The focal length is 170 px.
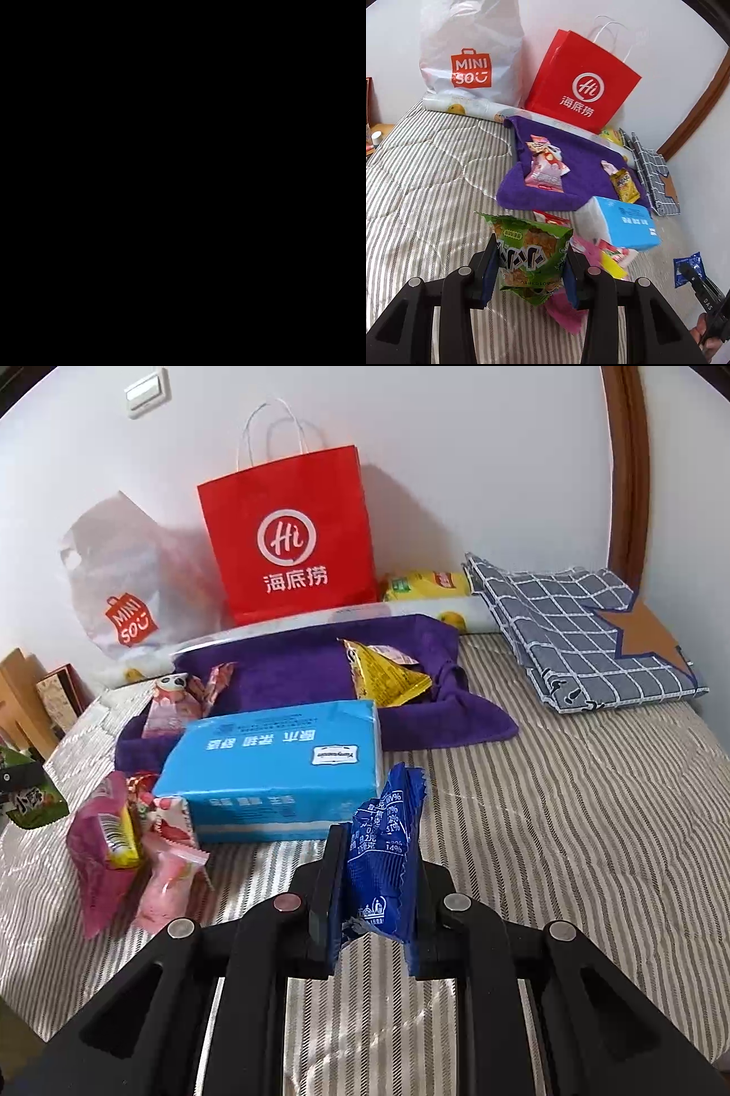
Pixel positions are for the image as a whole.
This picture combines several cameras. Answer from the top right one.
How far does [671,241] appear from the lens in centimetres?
40.8

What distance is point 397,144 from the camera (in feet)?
0.683

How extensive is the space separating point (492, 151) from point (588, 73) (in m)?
0.302

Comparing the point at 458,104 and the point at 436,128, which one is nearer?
the point at 436,128

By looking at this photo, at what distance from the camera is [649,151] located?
0.635 m

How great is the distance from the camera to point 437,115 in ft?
0.978

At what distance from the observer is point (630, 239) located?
8.74 inches

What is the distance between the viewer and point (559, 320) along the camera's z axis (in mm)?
144

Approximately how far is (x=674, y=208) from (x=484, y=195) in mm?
634

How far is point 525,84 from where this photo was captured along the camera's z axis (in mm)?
457

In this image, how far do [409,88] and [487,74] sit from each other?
0.328m

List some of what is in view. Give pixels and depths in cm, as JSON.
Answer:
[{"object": "striped bed", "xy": [414, 196], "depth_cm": 17.6}, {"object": "purple towel", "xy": [584, 165], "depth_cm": 40.4}, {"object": "green crinkly snack bag", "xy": [532, 257], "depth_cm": 8.3}]

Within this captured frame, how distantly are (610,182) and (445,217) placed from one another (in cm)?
36.8

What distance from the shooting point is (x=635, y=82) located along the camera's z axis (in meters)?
0.367

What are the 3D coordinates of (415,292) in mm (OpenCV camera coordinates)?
(-55, 47, 45)

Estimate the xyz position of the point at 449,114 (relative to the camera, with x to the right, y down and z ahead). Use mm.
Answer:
(-212, -155, 316)

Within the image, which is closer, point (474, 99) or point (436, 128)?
point (436, 128)

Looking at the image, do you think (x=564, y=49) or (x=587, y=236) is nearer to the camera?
(x=587, y=236)
